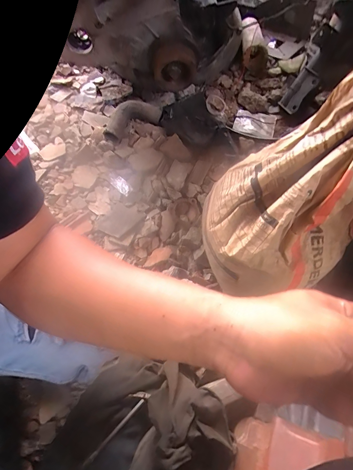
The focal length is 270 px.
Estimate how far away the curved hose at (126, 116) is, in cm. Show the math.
Edge pixels: (103, 134), (162, 109)
Actual size ≈ 21.3 cm
Size in pixels = √((162 − 103)² + (134 − 109)²) = 64 px
Distance = focal length × actual size / size in pixels = 270 × 21.3 / 64 = 89.9 cm
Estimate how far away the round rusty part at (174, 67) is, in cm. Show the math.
Edge pixels: (175, 41), (175, 92)
Actual size ≈ 14.6 cm
Size in pixels = 92 − 41 = 51 px
Distance = focal length × actual size / size in pixels = 270 × 14.6 / 51 = 77.3 cm
